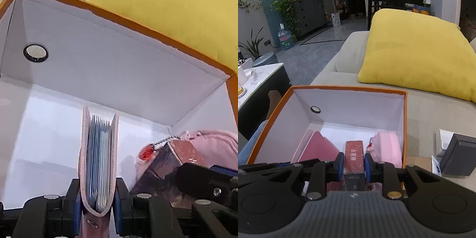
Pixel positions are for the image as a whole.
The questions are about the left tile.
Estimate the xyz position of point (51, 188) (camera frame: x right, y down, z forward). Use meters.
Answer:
(-0.057, 0.060, 0.224)

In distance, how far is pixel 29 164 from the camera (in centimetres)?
22.6

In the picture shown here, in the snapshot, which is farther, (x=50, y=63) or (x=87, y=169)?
(x=50, y=63)

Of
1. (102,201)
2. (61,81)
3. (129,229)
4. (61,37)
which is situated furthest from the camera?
(61,81)

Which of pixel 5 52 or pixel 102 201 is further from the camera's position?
pixel 5 52

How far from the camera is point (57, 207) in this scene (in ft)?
0.33

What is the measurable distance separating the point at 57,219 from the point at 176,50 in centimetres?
17.8

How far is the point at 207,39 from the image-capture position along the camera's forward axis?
0.43 meters

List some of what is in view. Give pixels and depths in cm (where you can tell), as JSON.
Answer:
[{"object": "carton", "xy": [161, 165]}, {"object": "orange box", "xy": [118, 20], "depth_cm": 20.4}, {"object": "pink card holder", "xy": [98, 154], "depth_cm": 14.1}]

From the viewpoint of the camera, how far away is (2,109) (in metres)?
0.24

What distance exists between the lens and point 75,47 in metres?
0.23

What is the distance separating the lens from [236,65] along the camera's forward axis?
0.46m

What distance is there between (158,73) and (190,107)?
0.06m

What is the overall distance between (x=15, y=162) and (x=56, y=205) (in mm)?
135

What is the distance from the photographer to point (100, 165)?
0.14 m

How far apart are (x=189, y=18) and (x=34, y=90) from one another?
284mm

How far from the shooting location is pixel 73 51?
0.756ft

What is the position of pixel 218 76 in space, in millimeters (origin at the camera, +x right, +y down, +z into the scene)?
(96, -40, 245)
